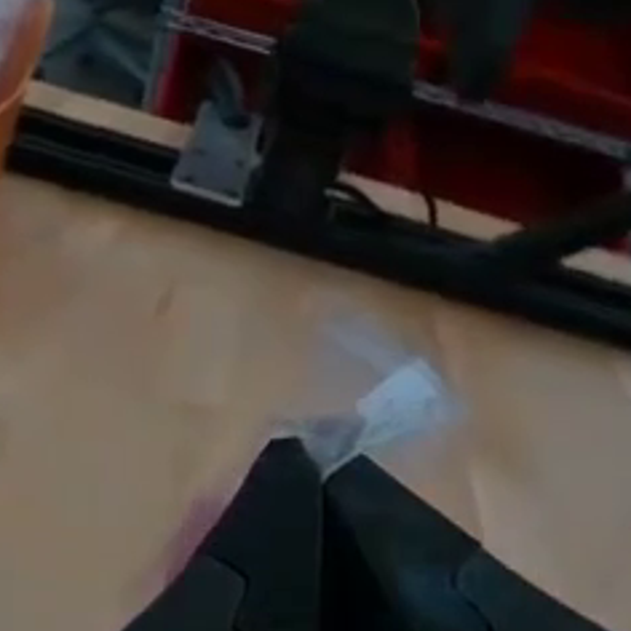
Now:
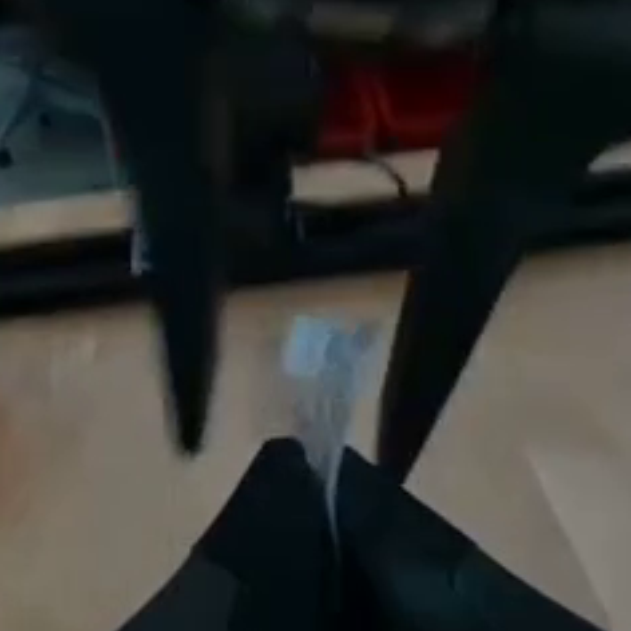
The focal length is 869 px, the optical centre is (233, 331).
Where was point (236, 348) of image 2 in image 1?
[240, 288]
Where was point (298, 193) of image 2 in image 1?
[344, 179]
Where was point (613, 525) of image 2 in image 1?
[524, 550]
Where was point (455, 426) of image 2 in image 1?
[414, 423]
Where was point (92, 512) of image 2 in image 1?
[69, 361]
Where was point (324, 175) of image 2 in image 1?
[365, 183]
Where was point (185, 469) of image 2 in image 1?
[165, 361]
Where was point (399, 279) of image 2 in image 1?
[401, 292]
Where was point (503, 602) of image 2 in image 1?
on the gripper
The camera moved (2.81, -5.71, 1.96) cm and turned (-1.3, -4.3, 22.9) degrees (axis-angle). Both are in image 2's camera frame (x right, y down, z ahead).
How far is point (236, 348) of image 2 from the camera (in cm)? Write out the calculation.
Same point in image 1: (240, 288)
Lens distortion: small
Corrected for the turn = (240, 288) rotated by (1.3, 4.3, -22.9) degrees = (282, 256)
Parallax in y = 256 - 348 = -92 px
Pixels from centre = 256 - 331 = -75 px
Depth = (focal length × move down - pixels from centre × move ahead) / parallax = (869 × (-5.71) - (-75) × 1.96) / (-92) = (-4961.99 - (-147)) / (-92) = -4814.99 / (-92) = 52.3 cm
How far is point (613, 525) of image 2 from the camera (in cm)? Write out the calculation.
Same point in image 1: (524, 550)
Lens distortion: small
Corrected for the turn = (524, 550) rotated by (1.3, 4.3, -22.9) degrees = (657, 389)
Parallax in y = 389 - 525 = -136 px
Pixels from centre = 389 - 331 = 58 px
Depth = (focal length × move down - pixels from centre × move ahead) / parallax = (869 × (-5.71) - 58 × 1.96) / (-136) = (-4961.99 - 113.68) / (-136) = -5075.67 / (-136) = 37.3 cm
